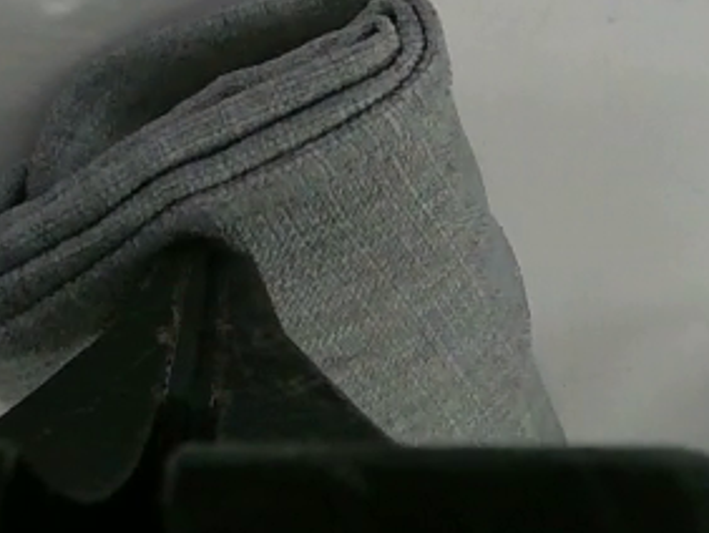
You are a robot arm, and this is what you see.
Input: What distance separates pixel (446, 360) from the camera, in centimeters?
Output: roughly 18.5 centimeters
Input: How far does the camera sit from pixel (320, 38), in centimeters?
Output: roughly 14.9 centimeters
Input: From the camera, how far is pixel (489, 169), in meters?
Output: roughly 0.203 meters
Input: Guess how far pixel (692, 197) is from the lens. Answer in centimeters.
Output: roughly 24.7 centimeters
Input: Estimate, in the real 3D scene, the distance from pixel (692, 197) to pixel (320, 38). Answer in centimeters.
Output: roughly 13.2 centimeters
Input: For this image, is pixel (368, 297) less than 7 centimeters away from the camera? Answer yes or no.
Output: no
